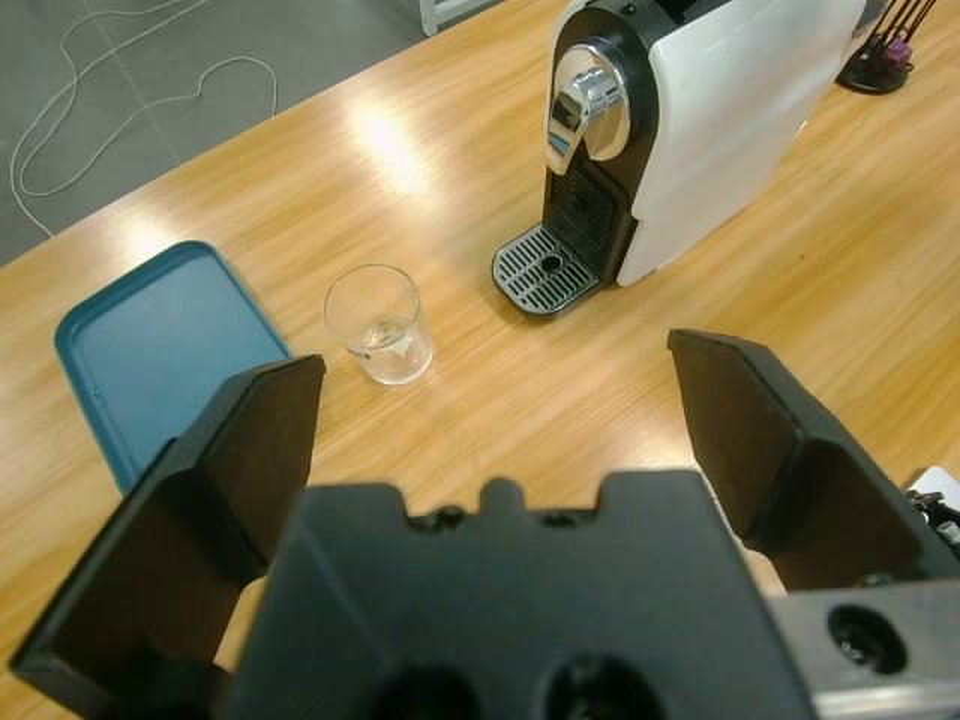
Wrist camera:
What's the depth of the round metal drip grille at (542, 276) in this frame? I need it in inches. About 15.8 inches
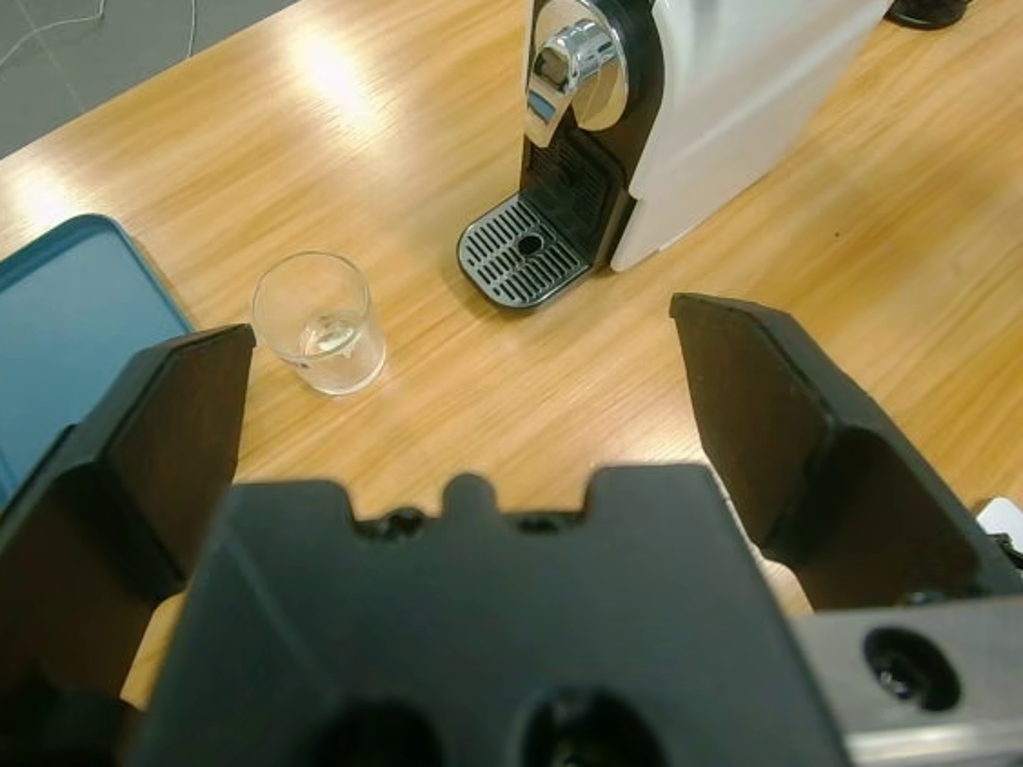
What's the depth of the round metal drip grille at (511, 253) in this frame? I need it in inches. About 15.7 inches
